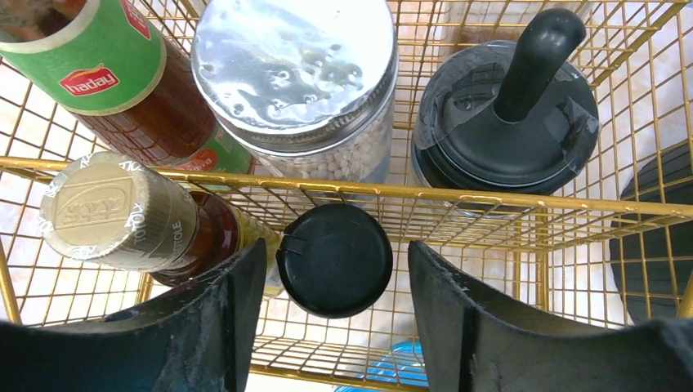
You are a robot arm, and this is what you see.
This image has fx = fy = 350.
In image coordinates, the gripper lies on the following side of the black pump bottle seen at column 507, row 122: left.
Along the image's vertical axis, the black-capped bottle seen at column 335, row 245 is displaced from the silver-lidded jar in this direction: down.
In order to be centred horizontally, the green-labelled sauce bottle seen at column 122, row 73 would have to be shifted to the right.
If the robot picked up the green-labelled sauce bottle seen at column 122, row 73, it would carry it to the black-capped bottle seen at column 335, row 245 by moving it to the right in the frame.
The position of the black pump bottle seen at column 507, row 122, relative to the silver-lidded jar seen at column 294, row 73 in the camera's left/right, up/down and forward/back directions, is 6.8 cm right, 0.7 cm down and 2.7 cm forward.
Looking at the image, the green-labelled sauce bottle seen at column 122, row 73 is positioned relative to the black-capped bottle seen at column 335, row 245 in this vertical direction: up.
